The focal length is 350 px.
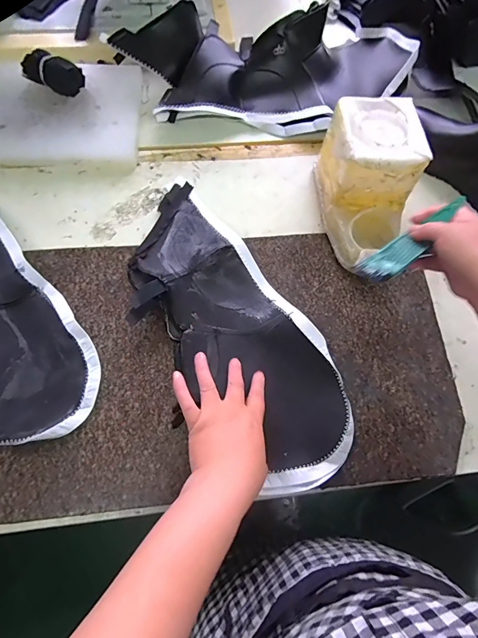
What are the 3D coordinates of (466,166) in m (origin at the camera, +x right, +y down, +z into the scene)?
(0.348, -0.233, 0.540)

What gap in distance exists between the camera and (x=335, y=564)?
0.34m

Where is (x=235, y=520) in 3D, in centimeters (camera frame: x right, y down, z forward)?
(-0.3, 17.2, 30.0)

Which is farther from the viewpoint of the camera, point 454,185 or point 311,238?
point 454,185

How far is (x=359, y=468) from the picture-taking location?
1.434 feet

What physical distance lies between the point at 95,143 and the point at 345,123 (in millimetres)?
381

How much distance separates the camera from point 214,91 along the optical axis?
0.57m

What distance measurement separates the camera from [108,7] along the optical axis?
0.64 metres

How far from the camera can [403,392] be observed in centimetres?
46.7

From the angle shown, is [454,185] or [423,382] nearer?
[423,382]

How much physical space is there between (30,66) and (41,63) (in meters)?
0.02

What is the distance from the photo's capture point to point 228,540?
29.0 centimetres

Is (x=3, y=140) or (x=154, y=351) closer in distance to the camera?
(x=154, y=351)

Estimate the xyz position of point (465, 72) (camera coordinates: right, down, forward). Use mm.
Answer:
(420, -457, 655)

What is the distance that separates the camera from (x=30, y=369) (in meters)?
0.44

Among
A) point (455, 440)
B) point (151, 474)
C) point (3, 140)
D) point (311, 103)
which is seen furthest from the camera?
point (311, 103)

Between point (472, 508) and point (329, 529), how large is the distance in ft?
1.61

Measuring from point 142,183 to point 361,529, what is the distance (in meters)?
1.09

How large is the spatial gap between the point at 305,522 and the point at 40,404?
922mm

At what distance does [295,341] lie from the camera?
1.521 ft

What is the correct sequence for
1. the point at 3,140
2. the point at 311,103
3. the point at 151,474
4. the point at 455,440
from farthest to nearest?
the point at 311,103
the point at 3,140
the point at 455,440
the point at 151,474

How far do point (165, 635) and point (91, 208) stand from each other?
20.22 inches

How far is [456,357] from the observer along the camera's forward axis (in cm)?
50.1
